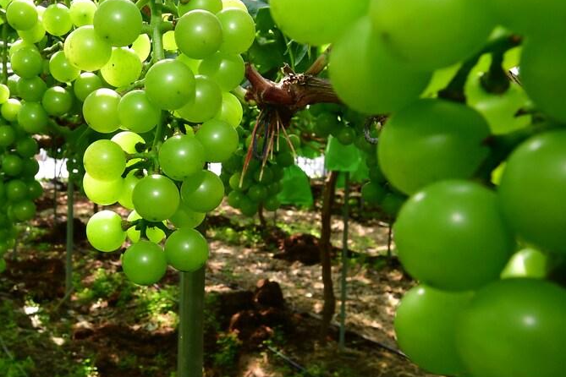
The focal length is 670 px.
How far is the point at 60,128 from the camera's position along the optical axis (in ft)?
5.78

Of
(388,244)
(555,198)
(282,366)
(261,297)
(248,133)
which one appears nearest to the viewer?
(555,198)

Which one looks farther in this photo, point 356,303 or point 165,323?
point 356,303

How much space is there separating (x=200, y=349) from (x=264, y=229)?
921 centimetres

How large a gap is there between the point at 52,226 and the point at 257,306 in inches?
175

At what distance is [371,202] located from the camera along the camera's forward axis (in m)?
1.78

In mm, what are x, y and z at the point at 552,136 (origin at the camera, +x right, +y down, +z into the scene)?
(161, -32, 408)

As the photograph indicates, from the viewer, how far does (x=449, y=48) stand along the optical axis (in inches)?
16.2

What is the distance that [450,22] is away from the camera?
40 cm

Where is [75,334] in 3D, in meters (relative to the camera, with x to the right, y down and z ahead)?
(-1.95, 1.36, 6.26)

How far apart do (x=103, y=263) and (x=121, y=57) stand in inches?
308

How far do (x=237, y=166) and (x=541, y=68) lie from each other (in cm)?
114

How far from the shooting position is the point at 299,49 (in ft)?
5.09

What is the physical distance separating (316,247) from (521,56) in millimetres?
9537

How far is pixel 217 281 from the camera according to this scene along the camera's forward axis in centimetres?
821

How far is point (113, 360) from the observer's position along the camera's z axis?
5.70m

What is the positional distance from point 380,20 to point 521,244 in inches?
8.1

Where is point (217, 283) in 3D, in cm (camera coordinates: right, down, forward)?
(-81, 114, 813)

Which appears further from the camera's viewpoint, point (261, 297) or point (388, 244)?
point (388, 244)

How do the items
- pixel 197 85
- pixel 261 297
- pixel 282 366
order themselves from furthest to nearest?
pixel 261 297, pixel 282 366, pixel 197 85

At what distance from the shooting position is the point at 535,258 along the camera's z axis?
0.48 metres

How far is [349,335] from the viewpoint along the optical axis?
21.8 feet

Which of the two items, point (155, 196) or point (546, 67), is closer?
point (546, 67)
